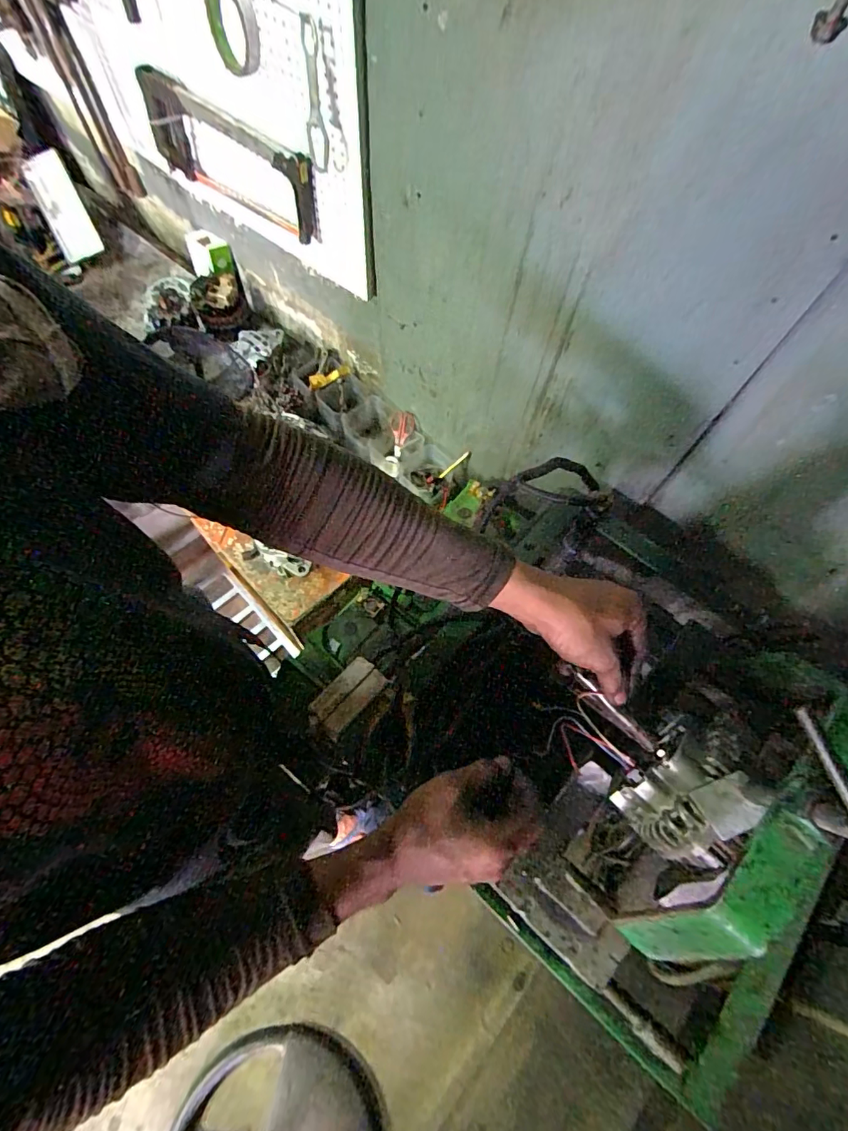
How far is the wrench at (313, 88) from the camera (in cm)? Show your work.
Edges: (305, 13), (321, 172)
Actual span across the view ~ 20.8 cm
Span in the image = sqrt((321 - 305)**2 + (172 - 13)**2) = 160 px
Focal length ~ 490 px
Distance from the camera = focal length * actual span / span in the image = 490 * 20.8 / 160 = 63.7 cm
